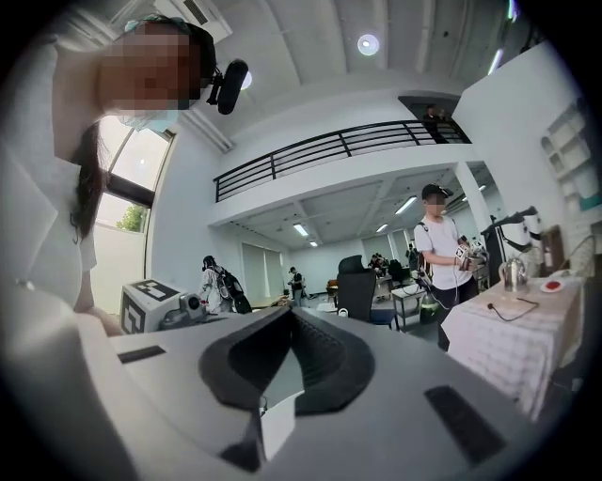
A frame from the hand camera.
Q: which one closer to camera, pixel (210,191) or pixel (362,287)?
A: pixel (362,287)
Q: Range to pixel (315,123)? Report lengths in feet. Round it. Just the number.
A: 9
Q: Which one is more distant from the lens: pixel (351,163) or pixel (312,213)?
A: pixel (312,213)
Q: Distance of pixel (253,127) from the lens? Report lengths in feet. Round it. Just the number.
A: 11
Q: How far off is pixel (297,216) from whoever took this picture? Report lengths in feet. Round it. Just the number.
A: 12
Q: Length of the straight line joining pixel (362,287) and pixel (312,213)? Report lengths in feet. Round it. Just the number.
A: 9
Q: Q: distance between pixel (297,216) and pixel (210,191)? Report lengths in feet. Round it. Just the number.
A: 7
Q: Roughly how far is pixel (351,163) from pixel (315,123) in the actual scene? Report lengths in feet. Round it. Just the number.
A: 5
